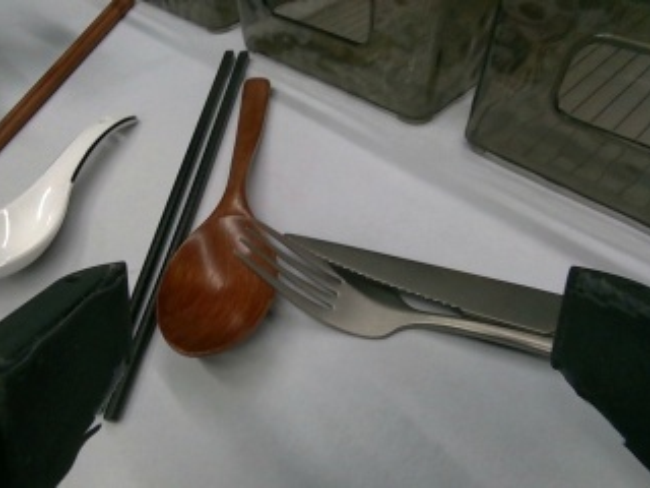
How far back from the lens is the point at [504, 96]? Looks like 18.7 cm.
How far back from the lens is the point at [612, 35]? Looks like 14.9 cm.
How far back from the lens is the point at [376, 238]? Looks like 18.1 cm.
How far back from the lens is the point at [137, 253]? Looks like 18.2 cm.
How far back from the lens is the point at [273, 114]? Looks like 24.5 cm.
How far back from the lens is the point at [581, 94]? Looks like 24.0 cm.
